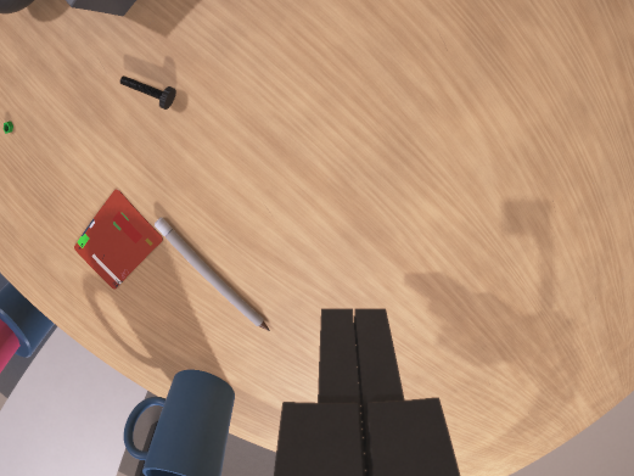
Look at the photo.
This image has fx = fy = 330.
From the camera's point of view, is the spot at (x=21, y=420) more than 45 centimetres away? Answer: Yep.
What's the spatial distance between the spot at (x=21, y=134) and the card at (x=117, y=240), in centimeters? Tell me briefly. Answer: That's roughly 13.1 centimetres.
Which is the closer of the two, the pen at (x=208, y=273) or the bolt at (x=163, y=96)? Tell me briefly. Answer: The bolt sits closer.
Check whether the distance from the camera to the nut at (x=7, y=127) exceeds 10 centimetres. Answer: Yep.
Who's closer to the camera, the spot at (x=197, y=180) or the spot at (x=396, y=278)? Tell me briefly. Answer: The spot at (x=197, y=180) is closest.
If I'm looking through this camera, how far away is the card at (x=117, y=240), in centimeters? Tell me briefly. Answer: I'd say 23.1 centimetres.
